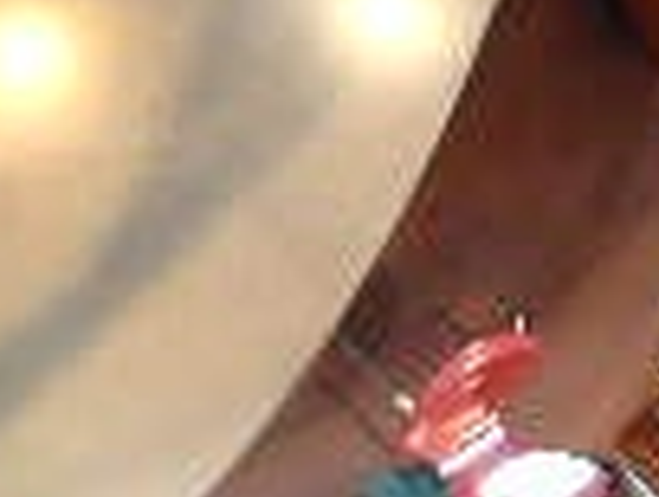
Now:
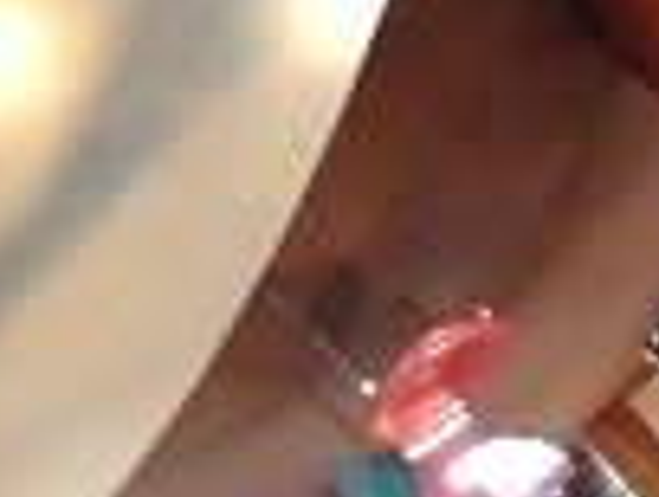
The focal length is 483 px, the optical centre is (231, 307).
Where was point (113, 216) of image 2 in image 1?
[198, 257]
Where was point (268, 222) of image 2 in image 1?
[358, 259]
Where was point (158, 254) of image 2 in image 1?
[243, 297]
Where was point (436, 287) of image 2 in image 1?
[471, 299]
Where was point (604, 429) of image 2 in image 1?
[634, 442]
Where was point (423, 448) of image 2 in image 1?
[457, 462]
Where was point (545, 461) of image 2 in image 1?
[578, 476]
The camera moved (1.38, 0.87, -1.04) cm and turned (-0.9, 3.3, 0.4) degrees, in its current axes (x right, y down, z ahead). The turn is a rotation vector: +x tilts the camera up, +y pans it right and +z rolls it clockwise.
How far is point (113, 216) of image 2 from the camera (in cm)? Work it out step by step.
In image 1: (198, 257)
Lens distortion: small
Without the rotation = (198, 257) rotated by (0.9, -3.3, -0.4) degrees = (169, 249)
Parallax in x = 169 - 113 = 56 px
Pixels from centre = 169 - 231 = -62 px
Depth = (focal length * move right - pixels from centre * move ahead) / parallax = (483 * 1.38 - (-62) * (-1.04)) / 56 = (666.54 - 64.48) / 56 = 602.06 / 56 = 10.8 cm
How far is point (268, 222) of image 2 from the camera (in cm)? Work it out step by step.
In image 1: (358, 259)
Lens distortion: small
Without the rotation = (358, 259) rotated by (0.9, -3.3, -0.4) degrees = (328, 251)
Parallax in x = 328 - 268 = 60 px
Pixels from centre = 328 - 231 = 97 px
Depth = (focal length * move right - pixels from centre * move ahead) / parallax = (483 * 1.38 - 97 * (-1.04)) / 60 = (666.54 - (-100.88)) / 60 = 767.42 / 60 = 12.8 cm
